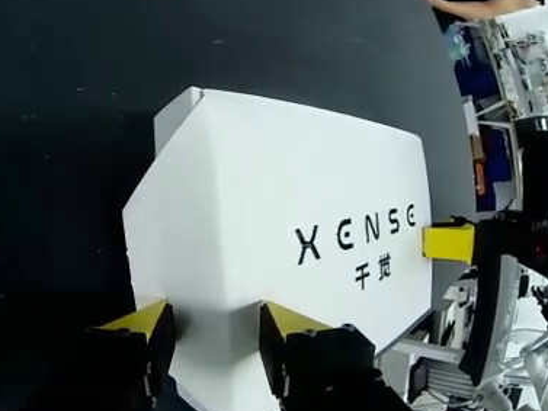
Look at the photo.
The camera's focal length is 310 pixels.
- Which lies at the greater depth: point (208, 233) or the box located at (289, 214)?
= box located at (289, 214)
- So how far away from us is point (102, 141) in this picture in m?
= 0.113
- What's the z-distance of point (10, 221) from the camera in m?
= 0.086
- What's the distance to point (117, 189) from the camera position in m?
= 0.116
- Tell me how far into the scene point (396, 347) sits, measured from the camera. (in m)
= 1.390
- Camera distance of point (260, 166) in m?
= 0.116
